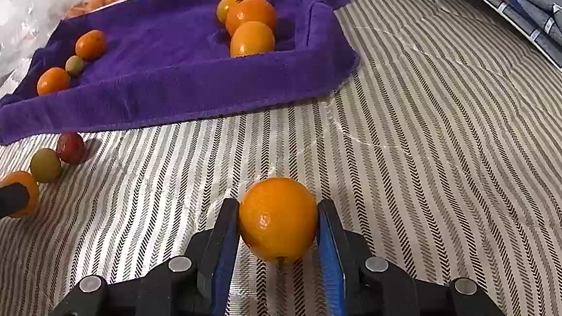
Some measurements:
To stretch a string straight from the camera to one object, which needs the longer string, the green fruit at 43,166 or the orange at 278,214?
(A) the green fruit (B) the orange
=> A
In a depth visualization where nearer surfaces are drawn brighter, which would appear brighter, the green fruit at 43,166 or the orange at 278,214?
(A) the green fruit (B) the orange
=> B
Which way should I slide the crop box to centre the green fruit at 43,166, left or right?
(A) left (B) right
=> A
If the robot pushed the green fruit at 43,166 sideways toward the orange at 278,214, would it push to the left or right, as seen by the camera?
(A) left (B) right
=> B
